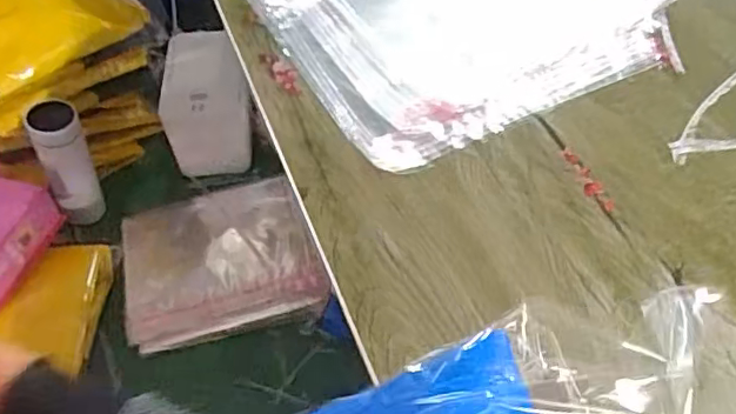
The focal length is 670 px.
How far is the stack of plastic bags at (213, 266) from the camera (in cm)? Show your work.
Edge pixels: (124, 311), (320, 257)
True size ≈ 30.5 cm
Size in pixels = √((320 − 124)² + (311 − 257)²) = 203 px
Depth = focal length × true size ÷ size in pixels = 670 × 30.5 ÷ 203 = 100.7 cm
